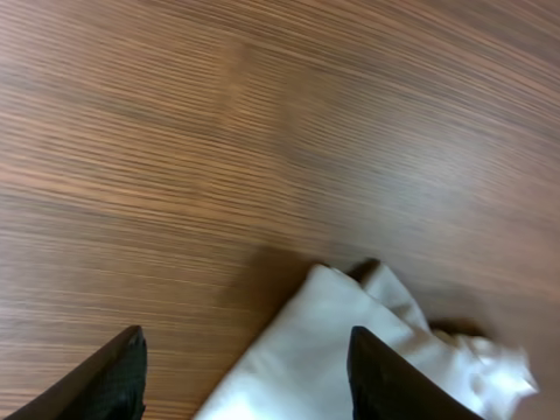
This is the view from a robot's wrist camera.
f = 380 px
When the spot at pixel (72, 293) and the spot at pixel (529, 271) are compared by camera distance, the farther is the spot at pixel (529, 271).
In camera coordinates, the spot at pixel (329, 190) has a depth of 0.230 m.
Along the camera's viewing axis, the spot at pixel (189, 112) is 0.190 m out.
Measured in 3D, the distance from the spot at pixel (27, 26) to the spot at pixel (321, 205) is 0.173 m.
The distance between the lens and the spot at pixel (27, 26) is 0.156 m.
Judging by eye, the spot at pixel (422, 30) is 0.216 m from the camera.
Judging by eye, the spot at pixel (321, 205) is 0.231 m from the camera.
